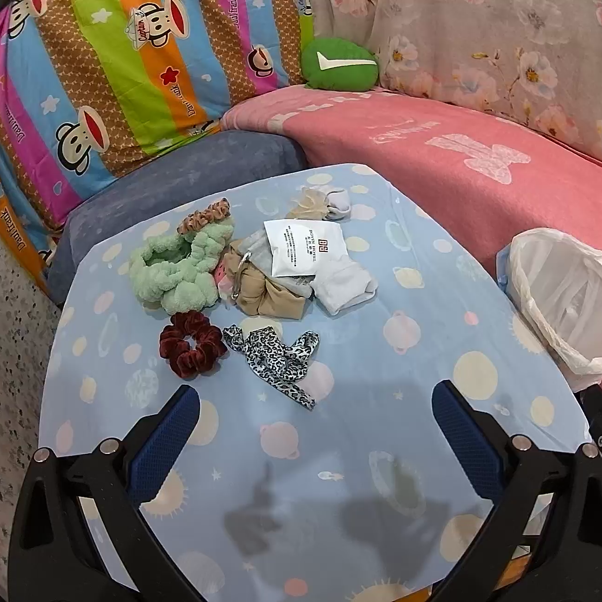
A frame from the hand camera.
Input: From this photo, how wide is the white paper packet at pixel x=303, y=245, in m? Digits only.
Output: 0.066
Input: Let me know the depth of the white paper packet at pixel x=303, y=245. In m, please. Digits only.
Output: 0.318
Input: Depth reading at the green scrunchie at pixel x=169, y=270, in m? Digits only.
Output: 0.300
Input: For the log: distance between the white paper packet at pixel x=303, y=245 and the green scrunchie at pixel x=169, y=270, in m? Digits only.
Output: 0.159
